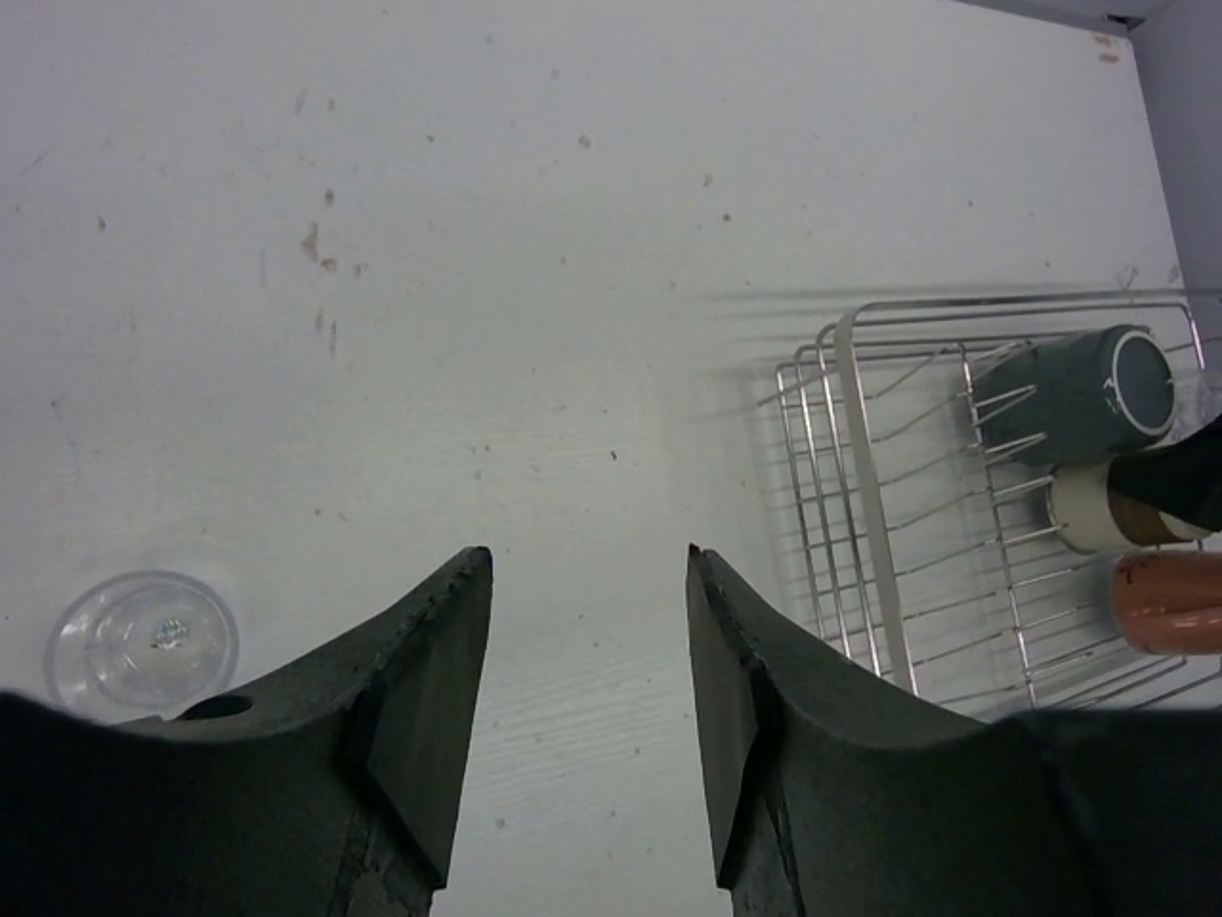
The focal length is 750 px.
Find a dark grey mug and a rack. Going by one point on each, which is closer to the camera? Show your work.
Dark grey mug: pixel (1093, 390), depth ≈ 48.0 cm
Rack: pixel (948, 587), depth ≈ 55.0 cm
Depths: 48.0 < 55.0
Closer to the camera: dark grey mug
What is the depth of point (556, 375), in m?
0.441
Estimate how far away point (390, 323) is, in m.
0.404
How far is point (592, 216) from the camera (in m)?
0.464
